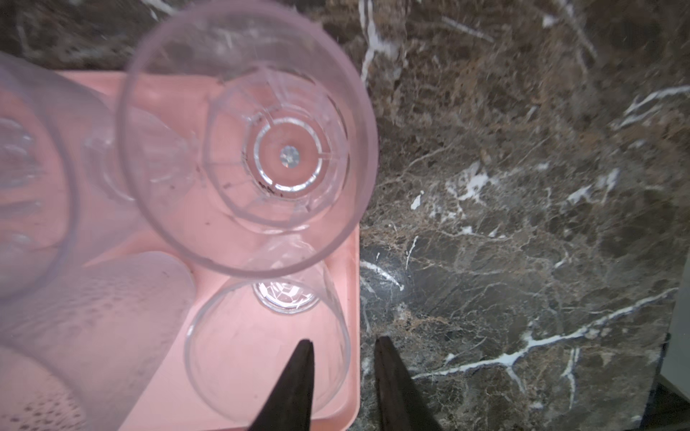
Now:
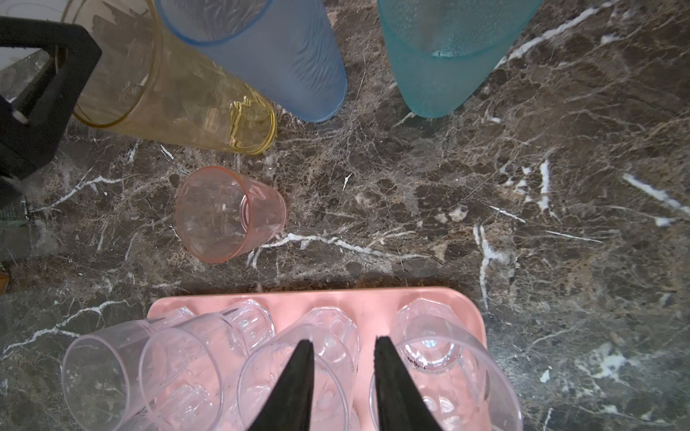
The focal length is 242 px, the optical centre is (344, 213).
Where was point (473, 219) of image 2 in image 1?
out of view
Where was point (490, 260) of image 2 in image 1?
[375, 53]
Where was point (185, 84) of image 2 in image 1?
out of view
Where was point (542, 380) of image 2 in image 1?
[413, 207]
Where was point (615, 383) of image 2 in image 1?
[475, 204]
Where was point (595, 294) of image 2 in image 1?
[476, 106]
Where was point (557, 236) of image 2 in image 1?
[452, 27]
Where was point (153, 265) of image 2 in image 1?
out of view
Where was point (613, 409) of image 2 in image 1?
[469, 230]
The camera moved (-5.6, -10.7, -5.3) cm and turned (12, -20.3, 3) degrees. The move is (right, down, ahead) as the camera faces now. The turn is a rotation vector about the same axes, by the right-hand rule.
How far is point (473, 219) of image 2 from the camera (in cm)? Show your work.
Same point in image 1: out of view, so can't triangulate
Estimated depth ≈ 21.9 cm
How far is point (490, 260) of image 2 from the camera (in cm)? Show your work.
Same point in image 1: (375, 53)
Lens distortion: small, but non-square pixels can throw off triangulation
Estimated depth ≈ 21.6 cm
